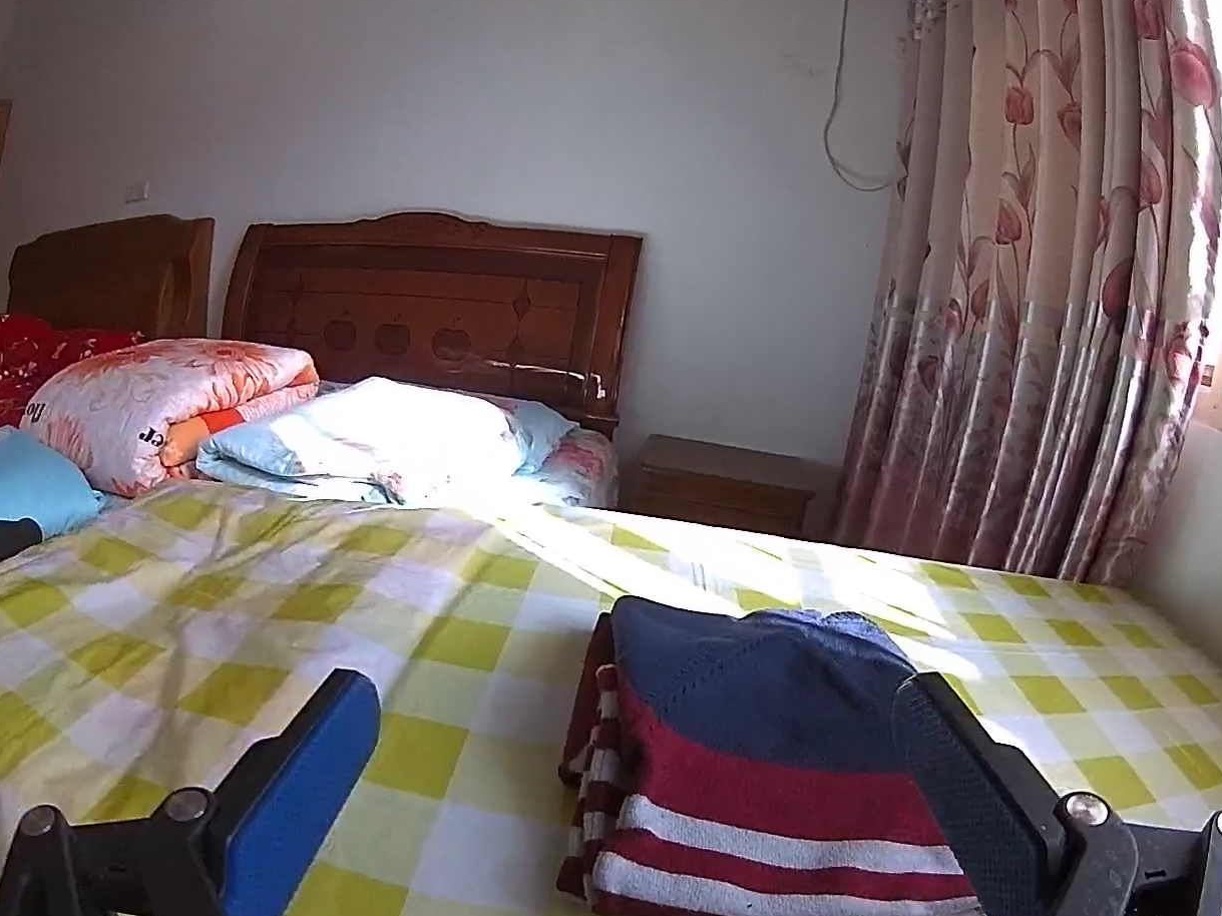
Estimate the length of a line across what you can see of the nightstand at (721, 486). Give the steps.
Actual size ≈ 48.2 cm
Opposite edges: (632, 471), (811, 501)
Apparent size = √((811 - 632)² + (501 - 471)²) = 181 px
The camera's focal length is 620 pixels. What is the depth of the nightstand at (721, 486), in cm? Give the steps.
Depth = focal length · actual size / apparent size = 620 · 48.2 / 181 = 165.1 cm
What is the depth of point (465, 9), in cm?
157.9
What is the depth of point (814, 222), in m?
1.71
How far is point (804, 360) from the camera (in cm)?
182.4
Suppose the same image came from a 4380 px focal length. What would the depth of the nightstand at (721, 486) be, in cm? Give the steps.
Depth = focal length · actual size / apparent size = 4380 · 48.2 / 181 = 1166.4 cm
